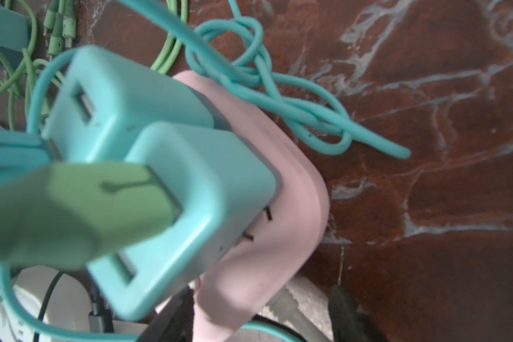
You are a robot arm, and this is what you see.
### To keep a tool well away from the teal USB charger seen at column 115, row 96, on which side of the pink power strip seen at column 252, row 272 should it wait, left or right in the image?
right

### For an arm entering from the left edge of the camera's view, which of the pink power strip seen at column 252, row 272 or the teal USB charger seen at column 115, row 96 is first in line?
the teal USB charger

